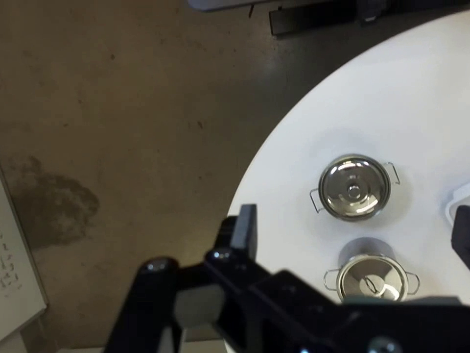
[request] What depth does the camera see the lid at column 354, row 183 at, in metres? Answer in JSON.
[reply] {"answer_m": 0.478}
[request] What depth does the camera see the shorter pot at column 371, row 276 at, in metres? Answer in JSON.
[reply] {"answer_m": 0.481}
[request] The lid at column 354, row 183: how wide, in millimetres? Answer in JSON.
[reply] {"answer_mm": 94}
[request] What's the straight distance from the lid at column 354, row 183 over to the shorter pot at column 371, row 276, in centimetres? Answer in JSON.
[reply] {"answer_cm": 12.7}
